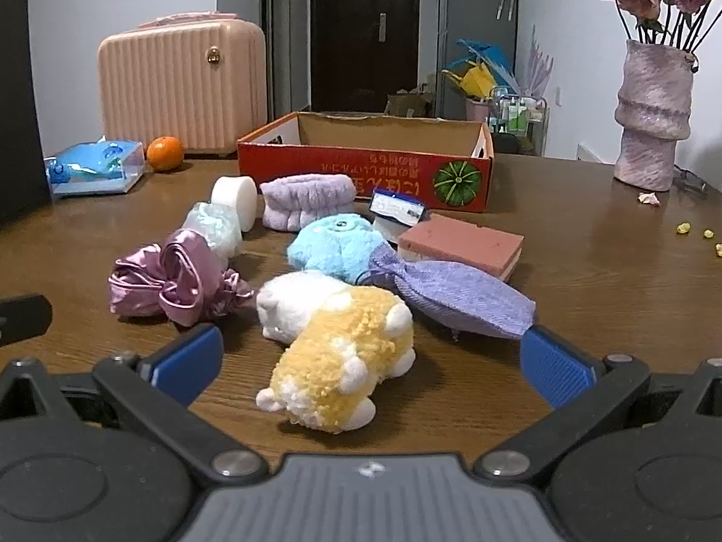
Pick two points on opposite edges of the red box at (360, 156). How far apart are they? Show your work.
Real size ~ 31.8 cm
Endpoints: (238, 146), (491, 168)
Apparent size = sqrt((491 - 238)**2 + (168 - 146)**2) = 254 px
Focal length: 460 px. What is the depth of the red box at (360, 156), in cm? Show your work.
Depth = focal length * real size / apparent size = 460 * 31.8 / 254 = 57.6 cm
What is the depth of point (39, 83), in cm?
289.2
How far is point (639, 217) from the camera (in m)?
0.554
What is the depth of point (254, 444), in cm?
23.4
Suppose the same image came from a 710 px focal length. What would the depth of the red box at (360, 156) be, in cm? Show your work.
Depth = focal length * real size / apparent size = 710 * 31.8 / 254 = 88.9 cm
